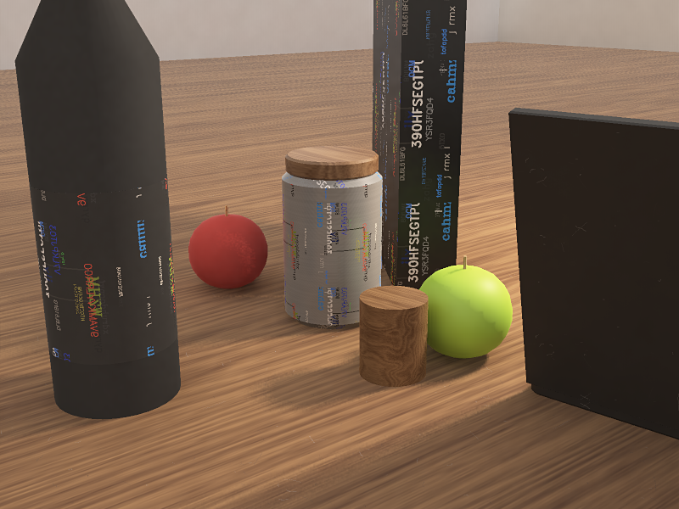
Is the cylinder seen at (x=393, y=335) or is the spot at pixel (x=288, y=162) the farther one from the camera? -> the spot at pixel (x=288, y=162)
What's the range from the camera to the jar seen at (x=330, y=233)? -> 67.6 cm
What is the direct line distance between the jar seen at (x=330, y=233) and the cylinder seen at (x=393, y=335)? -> 12.1 cm
